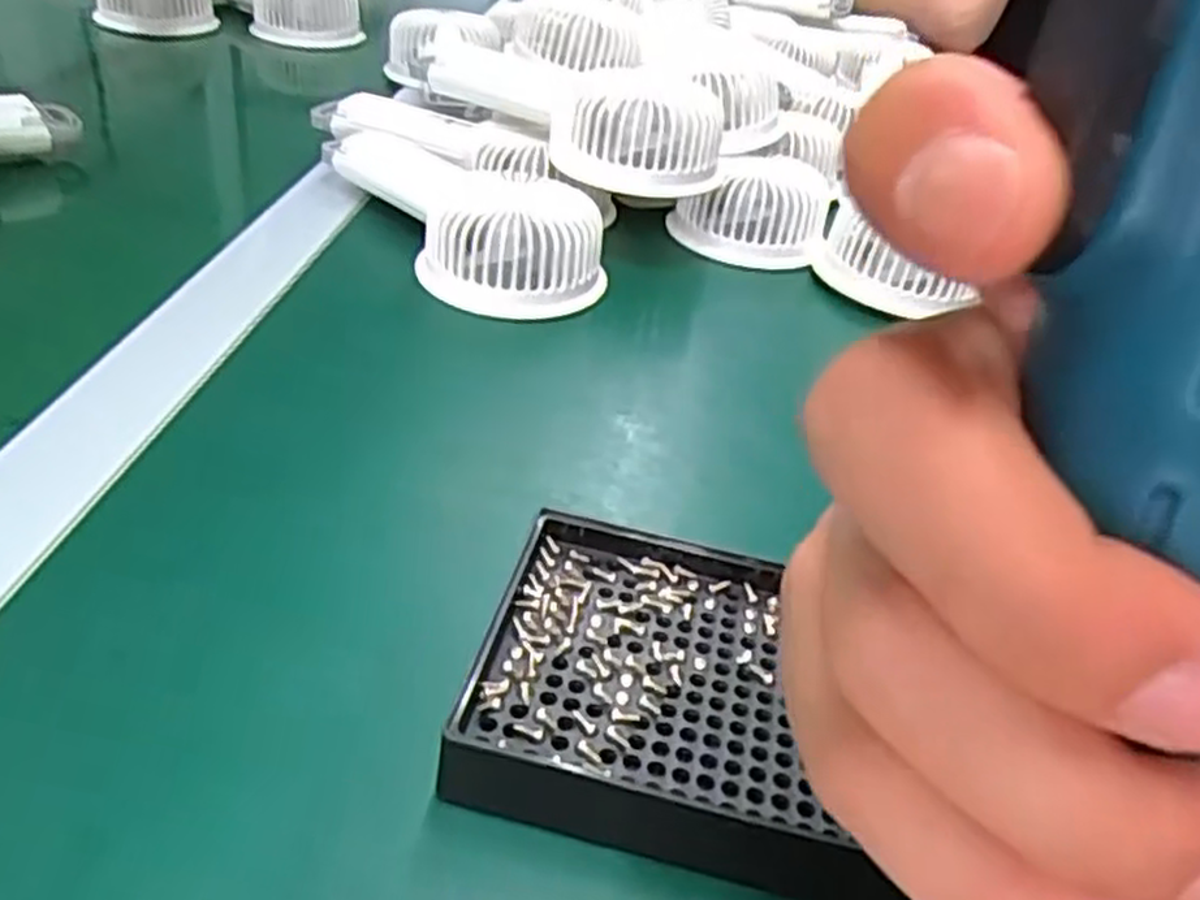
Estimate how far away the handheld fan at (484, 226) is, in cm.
47.7
